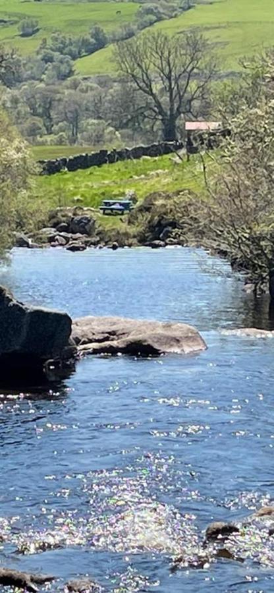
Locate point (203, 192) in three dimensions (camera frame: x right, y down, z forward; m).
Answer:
(4.45, -6.95, 73.19)

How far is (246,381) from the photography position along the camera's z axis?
106 ft

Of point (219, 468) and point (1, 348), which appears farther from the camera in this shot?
point (1, 348)

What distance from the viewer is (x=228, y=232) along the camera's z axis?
5272 centimetres

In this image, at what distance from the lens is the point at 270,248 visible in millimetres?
51750

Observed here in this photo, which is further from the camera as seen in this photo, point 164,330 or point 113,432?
point 164,330

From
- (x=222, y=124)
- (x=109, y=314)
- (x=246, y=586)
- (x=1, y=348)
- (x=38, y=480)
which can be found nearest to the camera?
(x=246, y=586)

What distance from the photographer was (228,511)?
19562 millimetres

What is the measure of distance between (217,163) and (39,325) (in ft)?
87.8

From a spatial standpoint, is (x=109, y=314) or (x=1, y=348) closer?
(x=1, y=348)

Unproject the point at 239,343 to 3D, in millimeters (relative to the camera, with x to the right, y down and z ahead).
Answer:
(3719, 1710, 39938)

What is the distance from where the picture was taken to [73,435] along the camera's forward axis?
25578 millimetres

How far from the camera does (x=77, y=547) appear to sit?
17844mm

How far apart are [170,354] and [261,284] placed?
20.9 metres

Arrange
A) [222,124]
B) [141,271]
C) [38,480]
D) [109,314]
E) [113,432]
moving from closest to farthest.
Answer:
1. [38,480]
2. [113,432]
3. [109,314]
4. [222,124]
5. [141,271]

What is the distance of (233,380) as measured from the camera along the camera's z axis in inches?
1280

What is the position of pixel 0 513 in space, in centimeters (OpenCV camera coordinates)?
(-242, 386, 1956)

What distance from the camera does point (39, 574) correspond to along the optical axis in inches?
648

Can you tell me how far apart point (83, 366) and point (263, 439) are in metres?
11.5

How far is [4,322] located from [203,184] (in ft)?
128

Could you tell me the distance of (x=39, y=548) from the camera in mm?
17797

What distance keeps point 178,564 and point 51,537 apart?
243 cm

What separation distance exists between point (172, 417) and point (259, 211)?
24.5m
